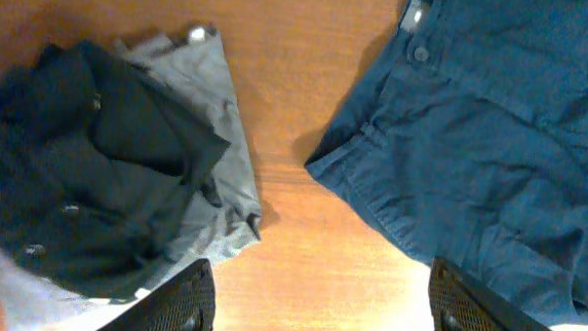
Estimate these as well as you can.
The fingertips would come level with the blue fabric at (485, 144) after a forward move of 30.0 centimeters.
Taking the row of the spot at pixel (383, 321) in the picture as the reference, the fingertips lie above it.
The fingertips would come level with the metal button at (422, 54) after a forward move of 34.3 centimeters.
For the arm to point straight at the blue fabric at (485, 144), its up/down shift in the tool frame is 9.2 centimeters down.
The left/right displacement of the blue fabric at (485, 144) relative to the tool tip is 19.6 centimeters to the right.
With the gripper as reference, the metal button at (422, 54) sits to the right.
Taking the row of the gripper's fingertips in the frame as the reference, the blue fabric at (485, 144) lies above it.
